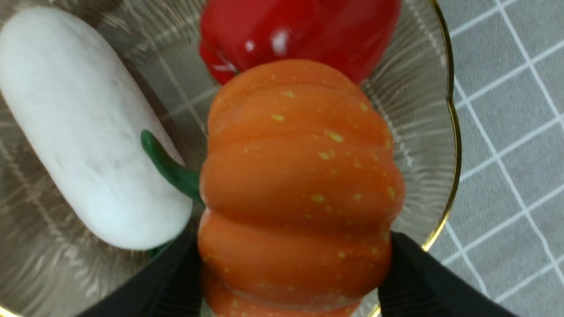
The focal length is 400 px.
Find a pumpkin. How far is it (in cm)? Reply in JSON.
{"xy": [302, 186], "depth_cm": 8.6}
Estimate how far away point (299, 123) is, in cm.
9.2
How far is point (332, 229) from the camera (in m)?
0.09
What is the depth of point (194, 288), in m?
0.11
